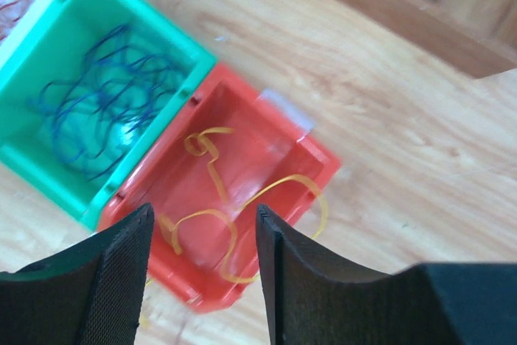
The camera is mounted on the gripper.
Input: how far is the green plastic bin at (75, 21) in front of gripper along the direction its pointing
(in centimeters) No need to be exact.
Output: 16 cm or so.
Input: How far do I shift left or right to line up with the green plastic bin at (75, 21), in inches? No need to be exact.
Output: Around 4 in to the left.
